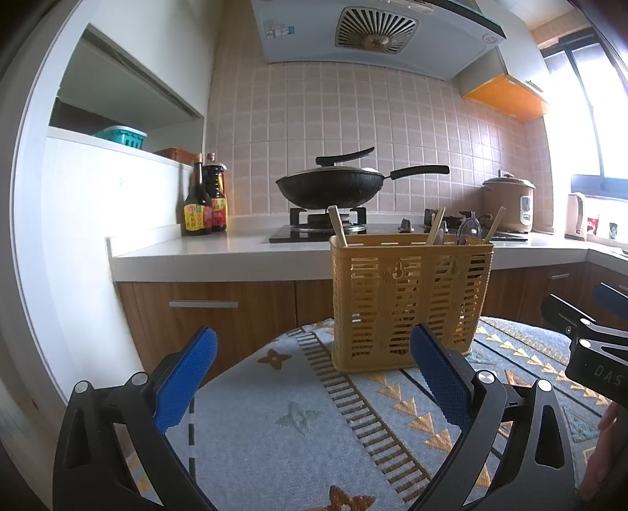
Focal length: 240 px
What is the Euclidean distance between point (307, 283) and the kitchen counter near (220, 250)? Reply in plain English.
Straight-line distance, point (307, 283) to the kitchen counter near (220, 250): 16.1 centimetres.
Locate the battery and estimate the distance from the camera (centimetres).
The camera can't see the battery from here.
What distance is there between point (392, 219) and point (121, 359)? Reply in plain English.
Measured point to point, point (392, 219) and point (121, 359) are 102.0 centimetres apart.
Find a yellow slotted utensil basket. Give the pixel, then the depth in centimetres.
(411, 303), 22.6 centimetres
